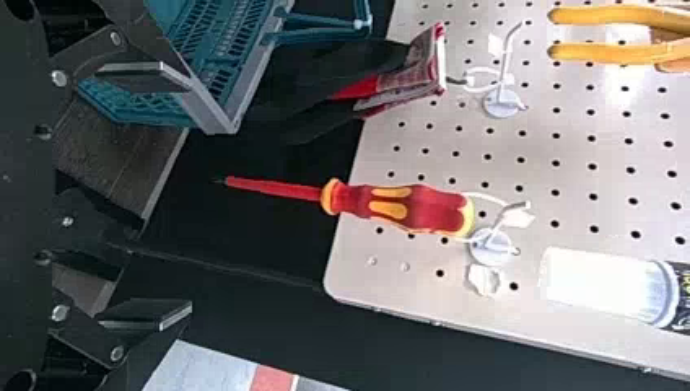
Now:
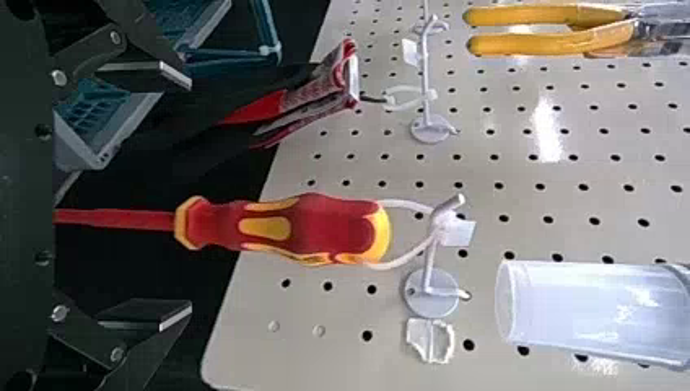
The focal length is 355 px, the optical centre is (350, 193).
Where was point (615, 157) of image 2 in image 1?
[668, 143]
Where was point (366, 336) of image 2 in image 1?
[439, 274]
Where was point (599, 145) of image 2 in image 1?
[656, 131]
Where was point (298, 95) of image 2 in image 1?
[394, 80]
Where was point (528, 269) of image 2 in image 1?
[566, 256]
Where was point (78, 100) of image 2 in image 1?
[201, 67]
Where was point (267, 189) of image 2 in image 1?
[360, 154]
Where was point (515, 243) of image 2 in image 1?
[560, 214]
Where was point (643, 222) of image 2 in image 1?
[675, 205]
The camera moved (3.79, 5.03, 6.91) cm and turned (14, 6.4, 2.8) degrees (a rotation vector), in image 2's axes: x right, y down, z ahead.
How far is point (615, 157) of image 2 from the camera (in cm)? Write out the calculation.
Same point in image 1: (668, 143)
Lens distortion: small
Corrected for the turn = (668, 143) rotated by (-14, -6.4, -2.8) degrees = (600, 218)
Shift in y = 218 − 157 = 61 px
Pixels from centre = 218 − 193 = 25 px
Depth = (focal length × move down − pixels from centre × move ahead) / shift = (355 × 5.03 − 25 × 6.91) / 61 = (1785.65 − 172.75) / 61 = 1612.9 / 61 = 26.4 cm
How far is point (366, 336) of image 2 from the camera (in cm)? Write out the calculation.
Same point in image 1: (439, 274)
Lens distortion: small
Corrected for the turn = (439, 274) rotated by (-14, -6.4, -2.8) degrees = (410, 366)
Shift in x = 410 − 366 = 44 px
Pixels from centre = 410 − 350 = 60 px
Depth = (focal length × move right − pixels from centre × move ahead) / shift = (355 × 3.79 − 60 × 6.91) / 44 = (1345.45 − 414.6) / 44 = 930.85 / 44 = 21.2 cm
